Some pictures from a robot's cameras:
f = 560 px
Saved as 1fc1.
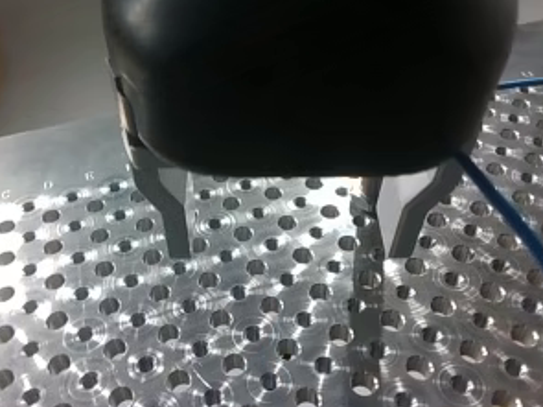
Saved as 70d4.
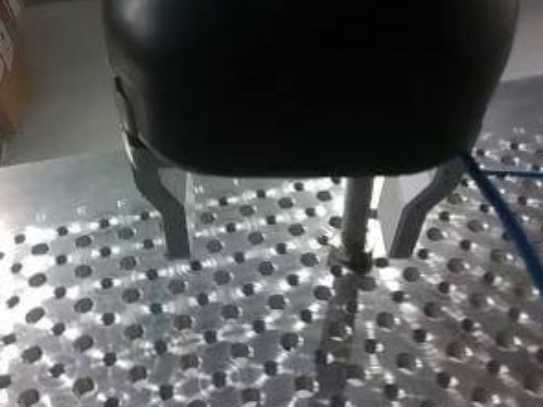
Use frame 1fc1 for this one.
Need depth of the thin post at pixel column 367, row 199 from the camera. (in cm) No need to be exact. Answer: 25
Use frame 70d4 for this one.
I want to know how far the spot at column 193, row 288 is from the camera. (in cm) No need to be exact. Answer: 24
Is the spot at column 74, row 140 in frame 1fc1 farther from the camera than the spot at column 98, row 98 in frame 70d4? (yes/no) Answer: no
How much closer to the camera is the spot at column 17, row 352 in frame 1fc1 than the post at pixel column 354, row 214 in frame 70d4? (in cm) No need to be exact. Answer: 3
